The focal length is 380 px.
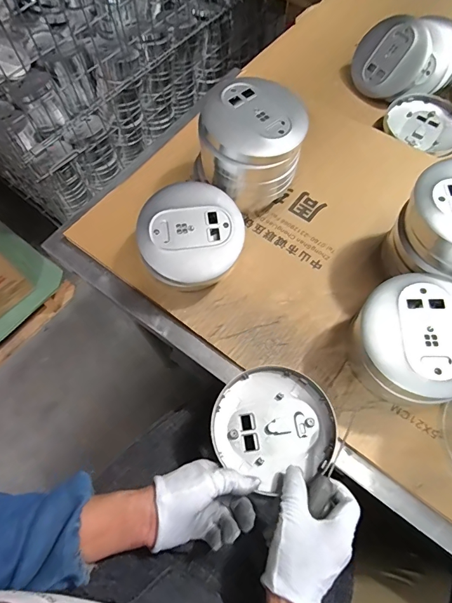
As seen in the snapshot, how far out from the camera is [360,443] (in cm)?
43.6

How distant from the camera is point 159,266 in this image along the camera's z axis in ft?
1.51

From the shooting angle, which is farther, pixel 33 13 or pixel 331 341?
pixel 33 13

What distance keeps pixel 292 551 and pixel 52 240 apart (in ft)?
1.64

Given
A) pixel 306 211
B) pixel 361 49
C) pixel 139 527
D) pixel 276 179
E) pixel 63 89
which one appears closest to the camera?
pixel 139 527

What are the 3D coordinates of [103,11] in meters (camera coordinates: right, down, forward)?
(-0.410, -0.969, 1.277)

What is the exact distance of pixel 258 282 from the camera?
0.52 meters

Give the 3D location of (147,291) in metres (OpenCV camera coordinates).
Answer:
(-0.107, -0.014, 0.521)

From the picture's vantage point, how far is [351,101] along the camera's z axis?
70.2cm

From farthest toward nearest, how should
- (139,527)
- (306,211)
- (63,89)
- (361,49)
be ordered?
1. (63,89)
2. (361,49)
3. (306,211)
4. (139,527)

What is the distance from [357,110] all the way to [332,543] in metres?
0.67

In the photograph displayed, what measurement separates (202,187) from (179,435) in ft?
1.08

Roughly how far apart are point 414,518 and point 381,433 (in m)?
0.09

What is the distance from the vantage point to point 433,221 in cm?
40.9

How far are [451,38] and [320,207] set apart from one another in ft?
1.36

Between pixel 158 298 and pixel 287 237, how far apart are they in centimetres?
20.2

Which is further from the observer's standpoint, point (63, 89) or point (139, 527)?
point (63, 89)

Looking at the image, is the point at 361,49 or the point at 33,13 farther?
the point at 33,13

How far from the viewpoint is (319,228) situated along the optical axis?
552 millimetres

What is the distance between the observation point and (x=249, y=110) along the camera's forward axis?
0.47 m

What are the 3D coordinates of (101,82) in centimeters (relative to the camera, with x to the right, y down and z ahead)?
(-36.1, -63.3, 110.9)

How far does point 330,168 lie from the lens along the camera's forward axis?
1.970 feet

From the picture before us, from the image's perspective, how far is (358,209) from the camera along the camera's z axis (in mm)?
564
